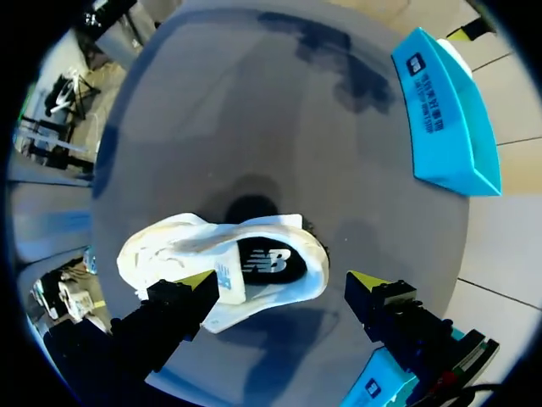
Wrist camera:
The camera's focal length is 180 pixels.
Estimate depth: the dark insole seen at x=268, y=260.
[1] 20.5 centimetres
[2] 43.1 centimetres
[1] 20.5 centimetres
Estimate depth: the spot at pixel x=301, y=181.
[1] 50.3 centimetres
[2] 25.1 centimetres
[2] 25.1 centimetres
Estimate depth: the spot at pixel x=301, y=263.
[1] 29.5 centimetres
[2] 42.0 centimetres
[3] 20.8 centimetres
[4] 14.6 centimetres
[3] 20.8 centimetres
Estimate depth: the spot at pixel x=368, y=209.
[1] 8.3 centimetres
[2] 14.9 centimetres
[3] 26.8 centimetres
[3] 26.8 centimetres
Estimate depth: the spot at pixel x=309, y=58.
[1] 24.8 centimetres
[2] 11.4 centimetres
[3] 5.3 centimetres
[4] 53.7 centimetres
[1] 24.8 centimetres
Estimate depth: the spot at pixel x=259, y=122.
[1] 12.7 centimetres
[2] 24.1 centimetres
[2] 24.1 centimetres
